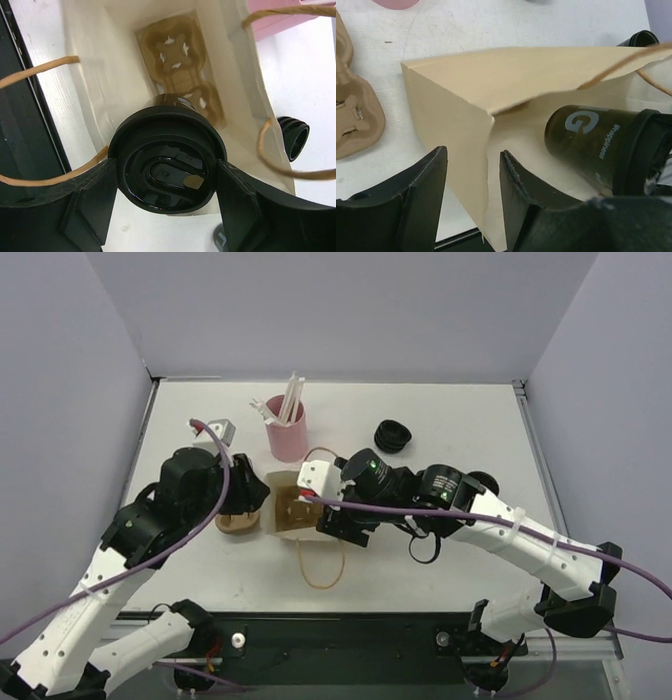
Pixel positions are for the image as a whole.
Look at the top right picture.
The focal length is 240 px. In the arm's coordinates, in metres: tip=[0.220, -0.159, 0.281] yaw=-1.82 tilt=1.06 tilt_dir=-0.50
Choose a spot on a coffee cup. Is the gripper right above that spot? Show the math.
Coffee cup: pixel (590, 138)
Spot straight below the gripper: (415, 154)
Offset right in the image ≈ 0.123 m
Offset up in the image ≈ 0.015 m
Image right, in the arm's axes = (cos(yaw), sin(yaw)) = (cos(-1.82), sin(-1.82)) = (-0.247, -0.969)
Image up, in the arm's axes = (-sin(yaw), cos(yaw)) = (0.969, -0.247)
Move = offset right × image right + offset up × image up = 0.123 × (-0.247, -0.969) + 0.015 × (0.969, -0.247) = (-0.016, -0.123) m
New position = tip + move = (0.220, -0.159) + (-0.016, -0.123) = (0.204, -0.282) m
Distance to move = √((-0.016)² + (-0.123)²) = 0.124 m
Lined up (within 0.02 m)? 0.124 ≥ 0.02, so no
